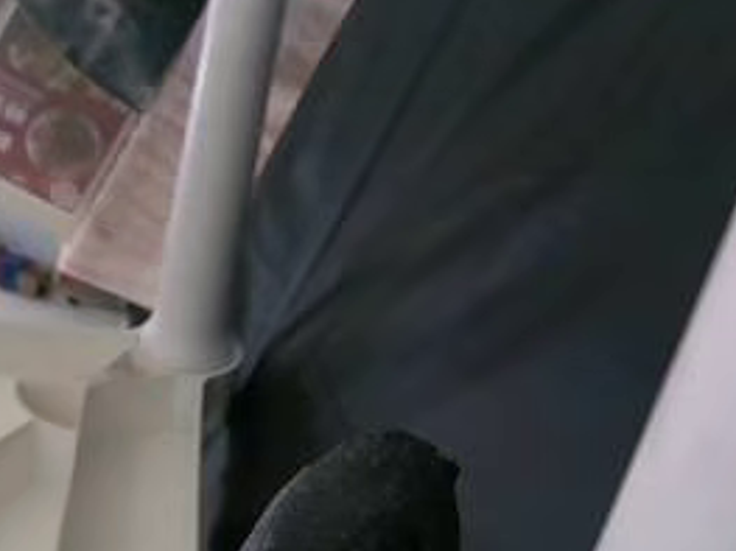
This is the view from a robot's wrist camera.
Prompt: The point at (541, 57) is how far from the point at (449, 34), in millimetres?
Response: It comes to 109 millimetres.

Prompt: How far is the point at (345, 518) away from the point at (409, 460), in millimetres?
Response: It's about 15 millimetres.

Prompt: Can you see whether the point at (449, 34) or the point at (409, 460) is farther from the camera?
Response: That would be the point at (449, 34).

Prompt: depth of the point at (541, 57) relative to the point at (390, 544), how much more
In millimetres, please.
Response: Something like 307 millimetres.

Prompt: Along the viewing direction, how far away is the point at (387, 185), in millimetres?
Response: Approximately 473 millimetres.

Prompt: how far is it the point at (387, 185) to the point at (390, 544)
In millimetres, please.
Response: I'd say 399 millimetres.

